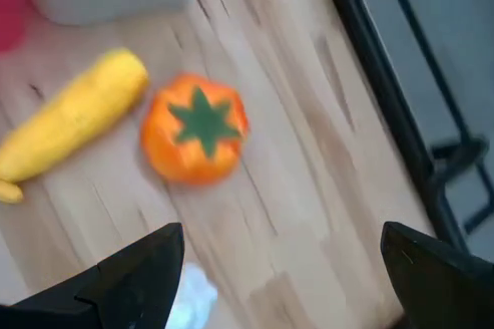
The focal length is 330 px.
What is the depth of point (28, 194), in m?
0.226
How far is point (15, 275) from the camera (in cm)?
21.8
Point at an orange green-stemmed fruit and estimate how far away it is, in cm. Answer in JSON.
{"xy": [194, 130], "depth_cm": 21.6}
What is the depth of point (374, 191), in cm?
33.7
